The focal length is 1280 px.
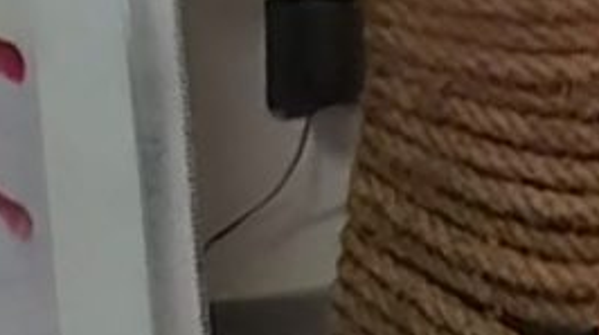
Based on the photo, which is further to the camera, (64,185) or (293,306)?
(293,306)

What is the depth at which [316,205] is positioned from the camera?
108.3 centimetres

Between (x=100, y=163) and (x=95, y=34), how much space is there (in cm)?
8.1

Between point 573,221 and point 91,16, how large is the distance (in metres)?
0.305

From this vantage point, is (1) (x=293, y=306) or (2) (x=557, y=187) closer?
(2) (x=557, y=187)

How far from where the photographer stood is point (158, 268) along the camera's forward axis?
0.698 m

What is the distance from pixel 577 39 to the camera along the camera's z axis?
0.707 meters

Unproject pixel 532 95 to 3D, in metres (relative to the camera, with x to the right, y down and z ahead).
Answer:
(0.135, -0.042, 0.734)

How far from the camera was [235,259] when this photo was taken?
1.028 m

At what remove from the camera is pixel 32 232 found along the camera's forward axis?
702 mm

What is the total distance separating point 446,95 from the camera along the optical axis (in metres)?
0.772

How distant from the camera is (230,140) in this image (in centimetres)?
99.1

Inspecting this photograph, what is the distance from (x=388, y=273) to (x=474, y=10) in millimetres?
183

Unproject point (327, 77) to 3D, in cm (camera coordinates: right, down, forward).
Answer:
(2.4, -7.5, 107.5)

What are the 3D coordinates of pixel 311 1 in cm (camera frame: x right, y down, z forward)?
(1.0, -13.5, 104.4)

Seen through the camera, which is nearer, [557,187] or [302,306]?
[557,187]

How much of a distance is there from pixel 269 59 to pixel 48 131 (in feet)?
1.086

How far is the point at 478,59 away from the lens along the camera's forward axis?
0.762 m

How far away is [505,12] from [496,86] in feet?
0.148

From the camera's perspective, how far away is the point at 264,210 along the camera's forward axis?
1.042m

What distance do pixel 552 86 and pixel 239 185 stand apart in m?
0.350
